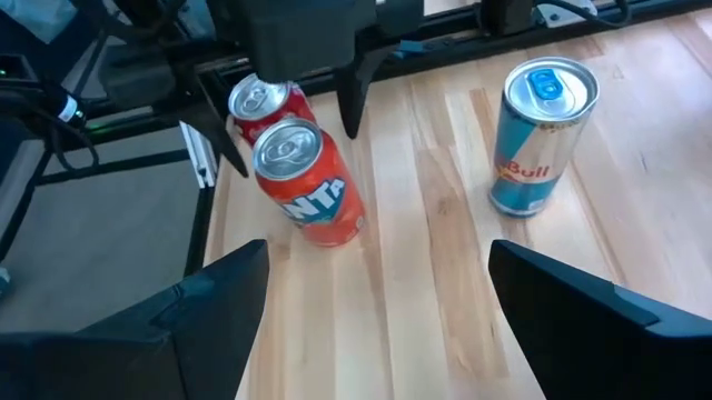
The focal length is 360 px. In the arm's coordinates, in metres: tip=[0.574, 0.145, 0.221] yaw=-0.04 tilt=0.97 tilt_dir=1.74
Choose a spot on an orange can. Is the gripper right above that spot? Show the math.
Orange can: at (306, 182)
Going straight down, the gripper lands at: (446, 366)
Offset right in the picture ~ -0.071 m
Offset up in the picture ~ 0.103 m
Picture right, in the arm's axes = (cos(yaw), sin(yaw)) = (cos(-0.04), sin(-0.04)) = (0.999, -0.040)
Picture up, in the arm's axes = (-sin(yaw), cos(yaw)) = (0.040, 0.999)
Move = offset right * picture right + offset up * picture up = -0.071 * (0.999, -0.040) + 0.103 * (0.040, 0.999) = (-0.067, 0.106) m
Goal = tip + move = (0.574, 0.145) + (-0.067, 0.106) = (0.507, 0.251) m
Distance to move = sqrt((-0.067)**2 + 0.106**2) = 0.125 m
Lined up (within 0.02 m)? 0.125 >= 0.02, so no
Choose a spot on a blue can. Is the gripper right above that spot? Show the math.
Blue can: at (540, 139)
Going straight down, the gripper lands at: (446, 366)
Offset right in the picture ~ 0.081 m
Offset up in the picture ~ 0.108 m
Picture right, in the arm's axes = (cos(yaw), sin(yaw)) = (cos(-0.04), sin(-0.04)) = (0.999, -0.040)
Picture up, in the arm's axes = (-sin(yaw), cos(yaw)) = (0.040, 0.999)
Move = offset right * picture right + offset up * picture up = 0.081 * (0.999, -0.040) + 0.108 * (0.040, 0.999) = (0.085, 0.105) m
Goal = tip + move = (0.574, 0.145) + (0.085, 0.105) = (0.659, 0.250) m
Distance to move = sqrt(0.085**2 + 0.105**2) = 0.135 m
Lined up (within 0.02 m)? 0.135 >= 0.02, so no
